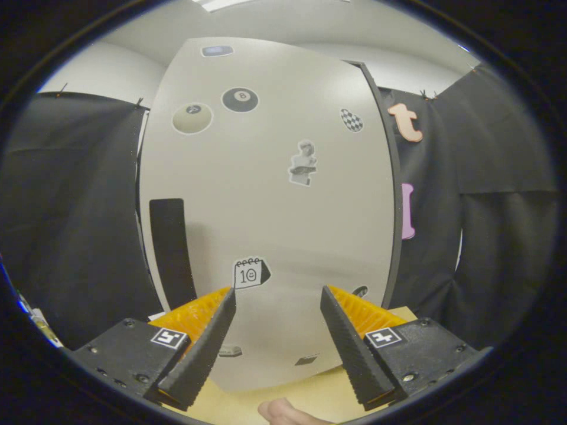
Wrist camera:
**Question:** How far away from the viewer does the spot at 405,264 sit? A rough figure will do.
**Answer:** 29 inches

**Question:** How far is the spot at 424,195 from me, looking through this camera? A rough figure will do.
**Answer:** 27 inches

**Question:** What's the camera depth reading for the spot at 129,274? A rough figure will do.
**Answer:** 28 inches

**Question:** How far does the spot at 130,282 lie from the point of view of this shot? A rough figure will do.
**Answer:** 27 inches

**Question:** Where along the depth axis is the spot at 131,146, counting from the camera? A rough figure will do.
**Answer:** 30 inches

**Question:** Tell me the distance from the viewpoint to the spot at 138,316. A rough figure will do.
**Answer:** 26 inches

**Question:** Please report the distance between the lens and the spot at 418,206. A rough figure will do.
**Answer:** 28 inches

